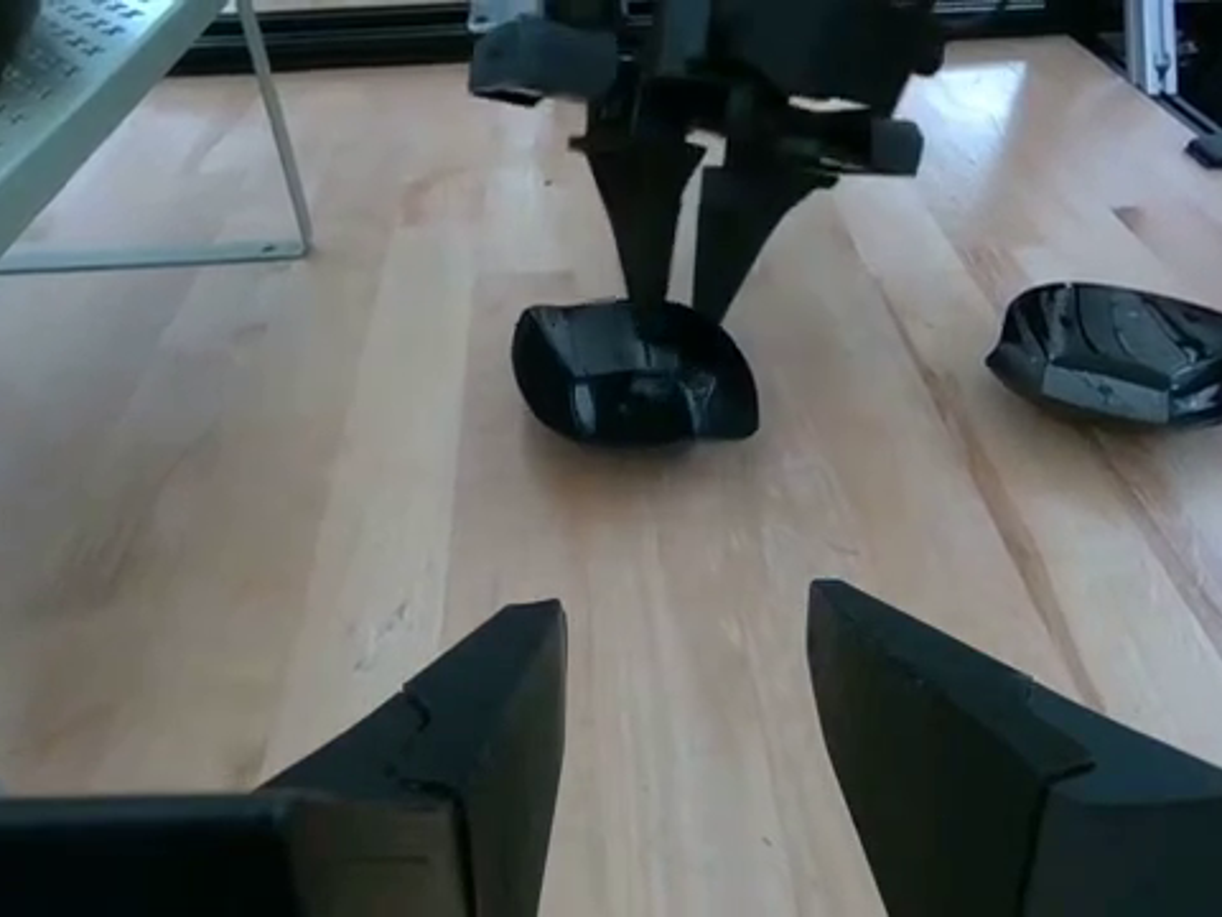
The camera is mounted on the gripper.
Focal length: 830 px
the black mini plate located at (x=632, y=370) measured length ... 86 mm.
